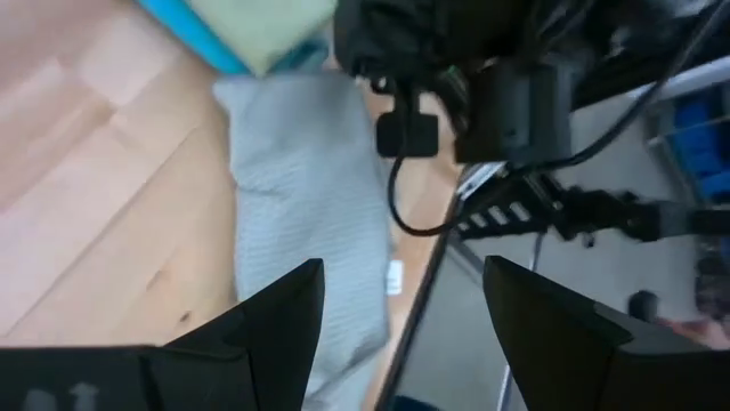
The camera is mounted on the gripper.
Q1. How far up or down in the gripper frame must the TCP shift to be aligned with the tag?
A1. Looks like 15.4 centimeters down.

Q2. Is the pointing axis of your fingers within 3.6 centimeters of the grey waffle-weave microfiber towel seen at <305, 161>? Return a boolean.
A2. false

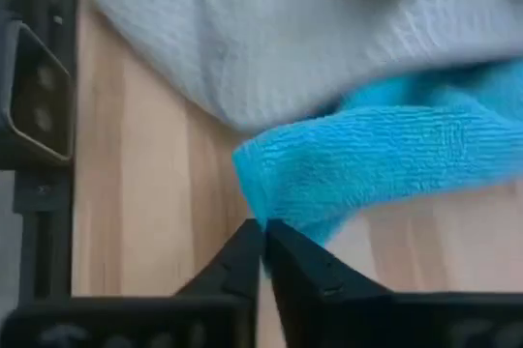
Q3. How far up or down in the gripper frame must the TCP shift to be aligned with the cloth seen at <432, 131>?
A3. Looks like 3.0 centimeters up.

